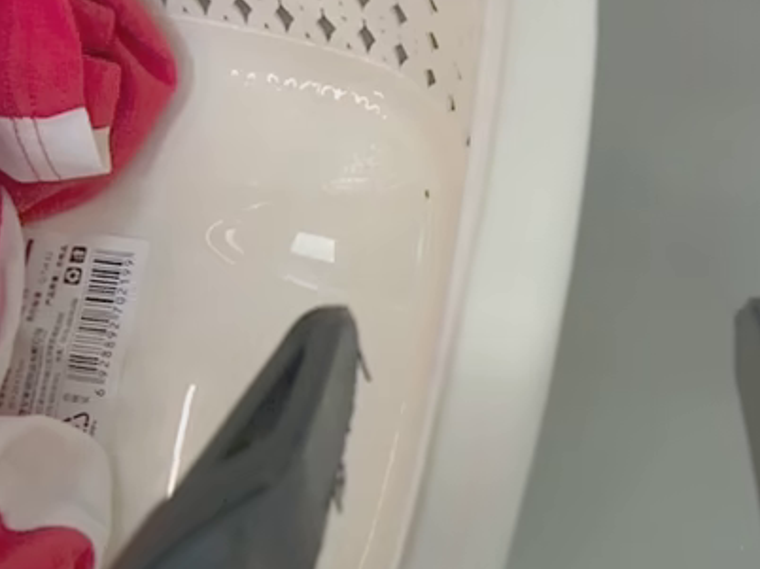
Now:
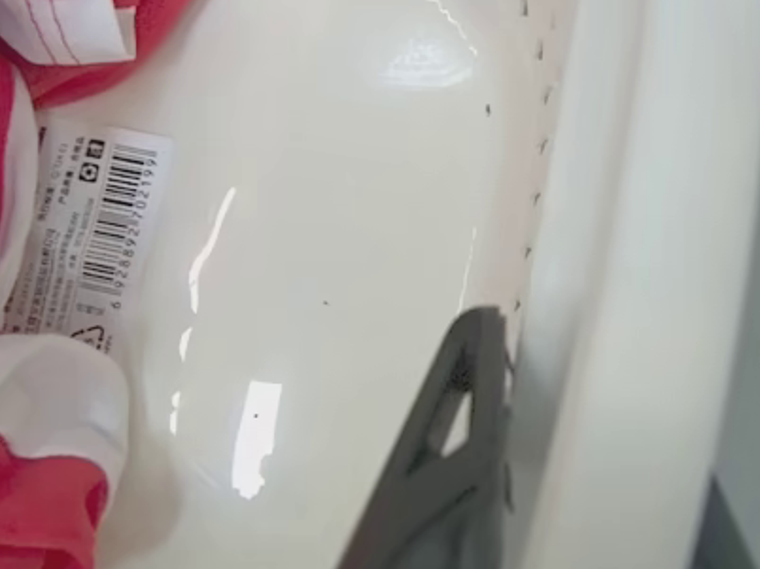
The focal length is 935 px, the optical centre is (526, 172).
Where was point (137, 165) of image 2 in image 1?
[116, 266]
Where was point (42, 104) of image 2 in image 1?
[28, 218]
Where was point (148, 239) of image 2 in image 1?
[127, 331]
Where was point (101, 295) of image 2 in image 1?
[86, 385]
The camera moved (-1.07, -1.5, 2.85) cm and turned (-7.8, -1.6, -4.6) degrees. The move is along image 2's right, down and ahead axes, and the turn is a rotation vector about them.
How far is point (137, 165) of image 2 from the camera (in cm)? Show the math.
In image 1: (116, 266)
Lens distortion: small
With the camera's turn undone = (116, 266) rotated by (7.8, 1.6, 4.6) degrees = (147, 106)
Disparity in y = 106 - 165 = -59 px
Pixels from centre = 106 - 172 = -66 px
Depth = (focal length * move down - pixels from centre * move ahead) / disparity = (935 * (-1.5) - (-66) * 2.85) / (-59) = (-1402.5 - (-188.1)) / (-59) = -1214.4 / (-59) = 20.6 cm
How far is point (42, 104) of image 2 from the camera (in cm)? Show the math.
In image 1: (28, 218)
Lens distortion: small
With the camera's turn undone = (28, 218) rotated by (7.8, 1.6, 4.6) degrees = (61, 52)
Disparity in y = 52 - 104 = -52 px
Pixels from centre = 52 - 172 = -120 px
Depth = (focal length * move down - pixels from centre * move ahead) / disparity = (935 * (-1.5) - (-120) * 2.85) / (-52) = (-1402.5 - (-342)) / (-52) = -1060.5 / (-52) = 20.4 cm
